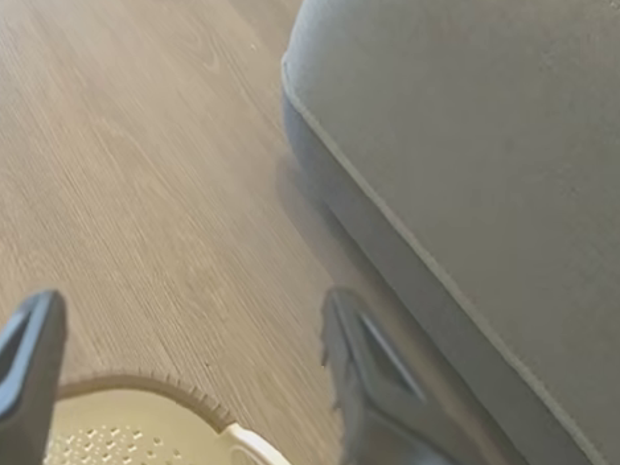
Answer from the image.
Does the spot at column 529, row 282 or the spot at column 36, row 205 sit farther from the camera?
the spot at column 36, row 205
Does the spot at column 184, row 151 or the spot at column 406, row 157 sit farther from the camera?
the spot at column 184, row 151
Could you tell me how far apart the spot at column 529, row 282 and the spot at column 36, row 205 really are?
41.6 centimetres
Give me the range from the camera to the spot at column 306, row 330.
59.8 centimetres
